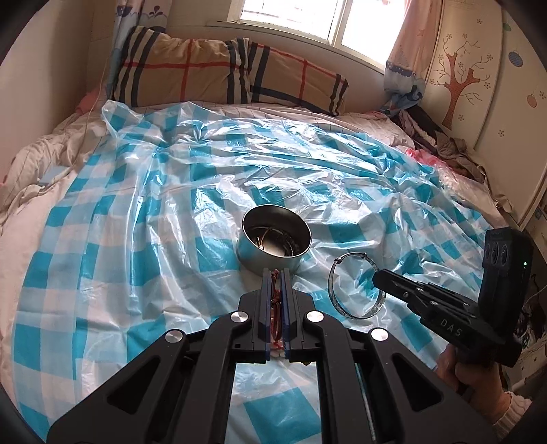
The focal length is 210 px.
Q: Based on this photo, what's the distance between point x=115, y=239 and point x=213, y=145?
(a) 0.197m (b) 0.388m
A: (b)
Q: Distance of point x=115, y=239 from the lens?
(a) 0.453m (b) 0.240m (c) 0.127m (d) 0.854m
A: (b)
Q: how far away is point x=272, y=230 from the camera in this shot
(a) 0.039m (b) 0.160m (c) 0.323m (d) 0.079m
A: (c)
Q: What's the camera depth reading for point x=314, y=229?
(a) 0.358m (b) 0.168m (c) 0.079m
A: (a)
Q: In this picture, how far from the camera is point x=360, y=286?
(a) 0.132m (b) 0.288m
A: (b)
